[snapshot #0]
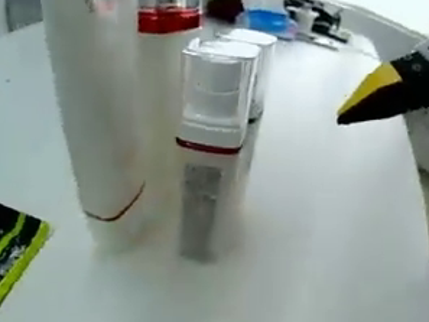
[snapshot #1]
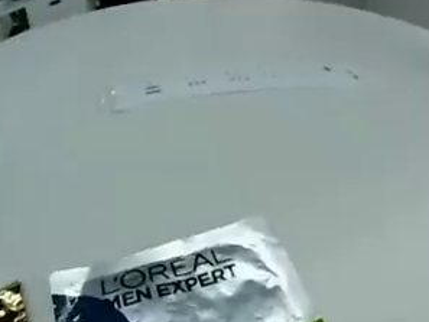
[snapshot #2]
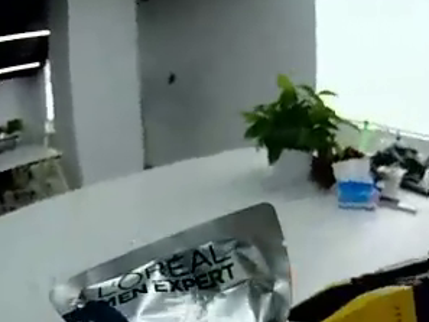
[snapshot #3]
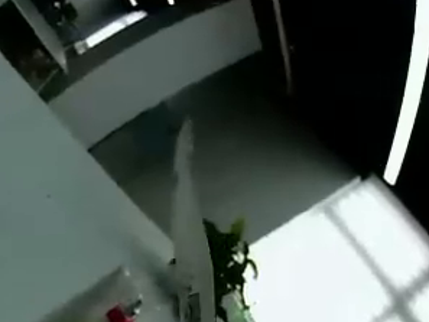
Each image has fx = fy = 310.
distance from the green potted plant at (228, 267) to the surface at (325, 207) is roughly 188 centimetres
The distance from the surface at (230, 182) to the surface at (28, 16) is 237 centimetres.
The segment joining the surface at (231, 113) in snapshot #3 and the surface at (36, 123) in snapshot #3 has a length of 283 centimetres.
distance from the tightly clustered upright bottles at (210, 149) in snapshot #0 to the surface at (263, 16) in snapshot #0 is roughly 72 centimetres
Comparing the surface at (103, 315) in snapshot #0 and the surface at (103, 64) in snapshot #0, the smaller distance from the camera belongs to the surface at (103, 64) in snapshot #0.
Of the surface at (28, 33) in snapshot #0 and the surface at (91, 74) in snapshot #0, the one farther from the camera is the surface at (28, 33) in snapshot #0.
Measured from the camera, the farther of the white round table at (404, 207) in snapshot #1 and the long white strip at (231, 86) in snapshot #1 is the long white strip.
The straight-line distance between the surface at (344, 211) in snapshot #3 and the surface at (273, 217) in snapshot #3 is 67 centimetres.
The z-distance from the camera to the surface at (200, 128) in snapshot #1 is 23 centimetres.
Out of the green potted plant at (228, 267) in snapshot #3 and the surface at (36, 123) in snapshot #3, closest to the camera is the surface at (36, 123) in snapshot #3.
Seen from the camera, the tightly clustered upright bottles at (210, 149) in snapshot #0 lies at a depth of 13 centimetres.
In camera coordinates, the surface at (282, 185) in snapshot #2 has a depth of 106 centimetres.
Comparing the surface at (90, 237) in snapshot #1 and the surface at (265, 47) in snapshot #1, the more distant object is the surface at (265, 47) in snapshot #1.
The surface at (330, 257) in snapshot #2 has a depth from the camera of 57 centimetres.
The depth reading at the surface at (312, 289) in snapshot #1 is 13 centimetres.
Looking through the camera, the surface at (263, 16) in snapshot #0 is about 73 centimetres away.
